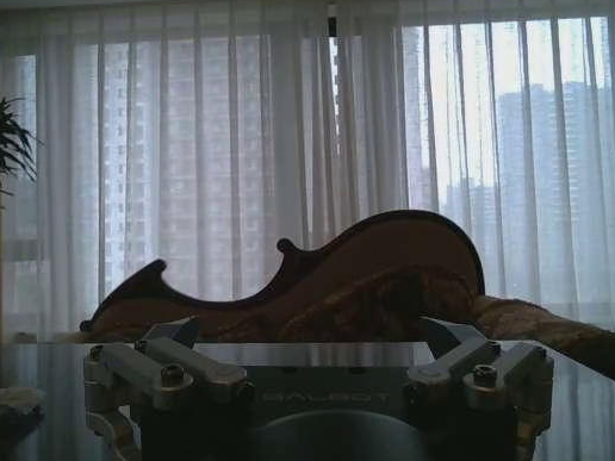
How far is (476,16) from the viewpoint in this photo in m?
2.59

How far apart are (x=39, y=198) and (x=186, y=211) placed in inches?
34.94

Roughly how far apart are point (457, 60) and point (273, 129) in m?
1.09

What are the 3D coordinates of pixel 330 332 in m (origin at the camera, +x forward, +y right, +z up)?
(1.663, 0.080, -0.361)

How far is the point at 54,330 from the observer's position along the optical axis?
2590mm

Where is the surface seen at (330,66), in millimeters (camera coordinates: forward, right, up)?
(2610, 129, 928)

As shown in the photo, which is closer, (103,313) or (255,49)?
(103,313)

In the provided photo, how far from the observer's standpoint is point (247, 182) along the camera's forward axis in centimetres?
258.4

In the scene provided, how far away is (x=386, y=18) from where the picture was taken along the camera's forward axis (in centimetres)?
261.1

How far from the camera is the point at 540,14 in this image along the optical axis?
8.467ft

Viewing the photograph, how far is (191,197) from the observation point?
2.59 meters

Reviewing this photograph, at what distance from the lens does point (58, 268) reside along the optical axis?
8.595ft

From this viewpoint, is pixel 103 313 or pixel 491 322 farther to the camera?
pixel 103 313

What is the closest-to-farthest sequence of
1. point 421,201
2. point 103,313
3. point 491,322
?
point 491,322
point 103,313
point 421,201

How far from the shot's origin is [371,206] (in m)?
2.57

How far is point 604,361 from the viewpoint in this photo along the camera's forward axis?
1050mm

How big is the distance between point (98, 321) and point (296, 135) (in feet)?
4.56

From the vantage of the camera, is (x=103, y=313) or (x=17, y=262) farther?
(x=17, y=262)

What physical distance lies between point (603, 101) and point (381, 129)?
3.941 feet

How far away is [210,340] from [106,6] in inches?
82.93

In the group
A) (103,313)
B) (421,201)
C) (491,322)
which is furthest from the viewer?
(421,201)

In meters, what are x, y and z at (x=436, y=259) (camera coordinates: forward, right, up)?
(1.896, 0.517, -0.114)

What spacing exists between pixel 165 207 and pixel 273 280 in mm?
949
